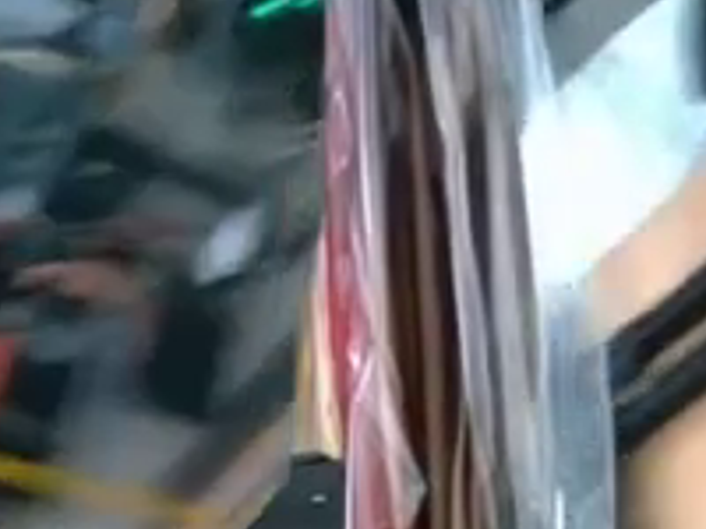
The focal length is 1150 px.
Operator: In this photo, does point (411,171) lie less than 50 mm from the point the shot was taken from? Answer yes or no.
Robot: no
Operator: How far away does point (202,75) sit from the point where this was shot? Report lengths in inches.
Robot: The depth is 194.1 in.
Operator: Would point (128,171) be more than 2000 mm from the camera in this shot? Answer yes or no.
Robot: yes
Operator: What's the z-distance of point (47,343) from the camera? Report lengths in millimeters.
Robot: The camera is 4450 mm from point (47,343).
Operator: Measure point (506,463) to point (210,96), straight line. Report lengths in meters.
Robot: They're about 4.946 m apart.
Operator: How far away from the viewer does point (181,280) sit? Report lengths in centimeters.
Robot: Its depth is about 473.3 cm.
